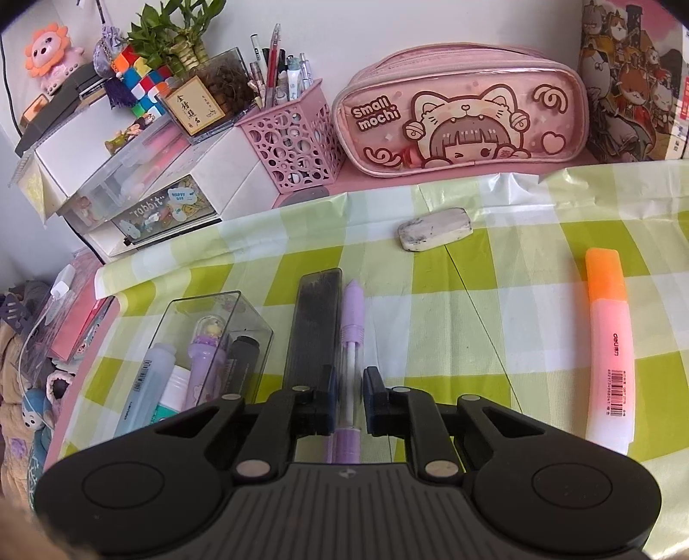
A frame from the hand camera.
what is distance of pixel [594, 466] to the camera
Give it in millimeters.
46 mm
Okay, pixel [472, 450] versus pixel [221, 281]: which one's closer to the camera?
pixel [472, 450]
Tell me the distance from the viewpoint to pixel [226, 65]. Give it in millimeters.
244 mm
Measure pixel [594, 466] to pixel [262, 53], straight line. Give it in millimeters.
358 mm
